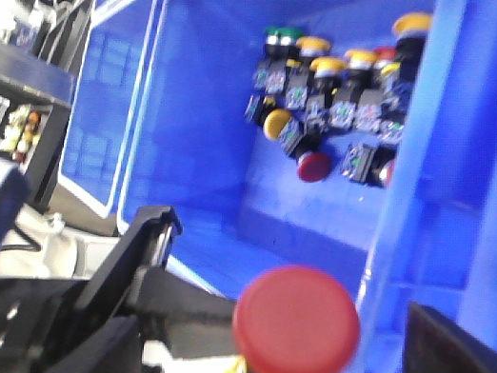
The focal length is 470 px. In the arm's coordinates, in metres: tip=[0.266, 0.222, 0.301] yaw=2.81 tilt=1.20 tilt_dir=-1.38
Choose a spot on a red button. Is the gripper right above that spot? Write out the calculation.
Red button: pixel (296, 321)
Where the gripper would land: (324, 357)
Gap right in the image ≈ -0.006 m
Gap up in the image ≈ 0.012 m
Image right, in the arm's axes = (cos(yaw), sin(yaw)) = (cos(2.81), sin(2.81)) = (-0.946, 0.326)
Image up, in the arm's axes = (-sin(yaw), cos(yaw)) = (-0.326, -0.946)
Move = gap right × image right + gap up × image up = -0.006 × (-0.946, 0.326) + 0.012 × (-0.326, -0.946) = (0.002, -0.013) m
New position = tip + move = (0.266, 0.222) + (0.002, -0.013) = (0.268, 0.209) m
Length of the move = √(0.002² + (-0.013)²) = 0.013 m
Lined up (within 0.02 m)? 0.013 < 0.02, so yes
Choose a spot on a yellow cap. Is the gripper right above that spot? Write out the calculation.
Yellow cap: pixel (277, 119)
Where the gripper would land: (324, 357)
Gap right in the image ≈ -0.198 m
Gap up in the image ≈ 0.345 m
Image right, in the arm's axes = (cos(yaw), sin(yaw)) = (cos(2.81), sin(2.81)) = (-0.946, 0.326)
Image up, in the arm's axes = (-sin(yaw), cos(yaw)) = (-0.326, -0.946)
Move = gap right × image right + gap up × image up = -0.198 × (-0.946, 0.326) + 0.345 × (-0.326, -0.946) = (0.075, -0.391) m
New position = tip + move = (0.266, 0.222) + (0.075, -0.391) = (0.341, -0.169) m
Length of the move = √(0.075² + (-0.391)²) = 0.398 m
Lined up (within 0.02 m)? 0.398 ≥ 0.02, so no
